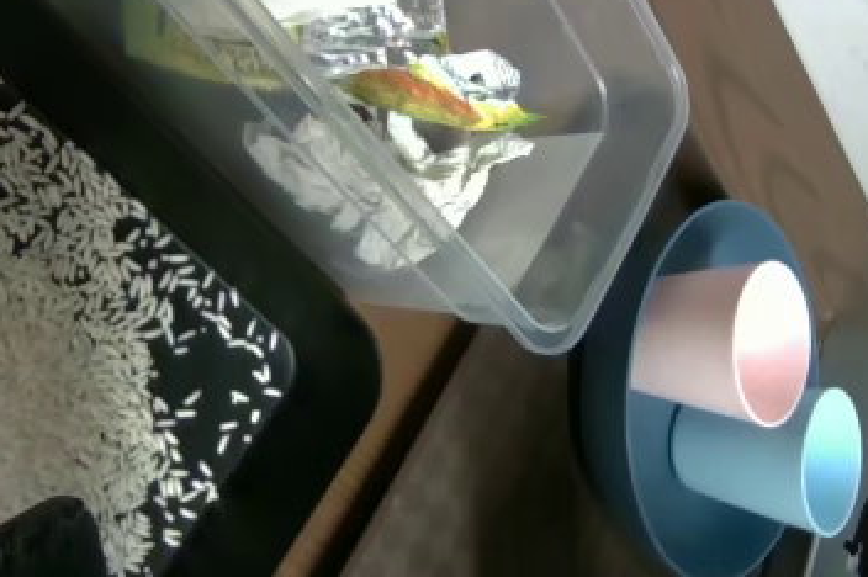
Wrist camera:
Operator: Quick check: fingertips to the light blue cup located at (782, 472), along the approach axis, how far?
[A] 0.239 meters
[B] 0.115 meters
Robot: A
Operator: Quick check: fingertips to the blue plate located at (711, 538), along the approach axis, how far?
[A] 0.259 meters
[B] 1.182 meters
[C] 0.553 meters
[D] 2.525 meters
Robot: A
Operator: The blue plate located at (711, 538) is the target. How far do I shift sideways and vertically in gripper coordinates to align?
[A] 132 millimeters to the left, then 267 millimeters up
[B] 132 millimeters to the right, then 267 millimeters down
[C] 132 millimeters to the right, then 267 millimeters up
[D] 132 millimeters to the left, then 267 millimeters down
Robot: B
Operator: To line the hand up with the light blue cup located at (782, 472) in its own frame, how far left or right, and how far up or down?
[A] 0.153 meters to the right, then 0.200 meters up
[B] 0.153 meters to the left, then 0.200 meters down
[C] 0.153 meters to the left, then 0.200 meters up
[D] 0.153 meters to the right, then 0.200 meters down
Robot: D
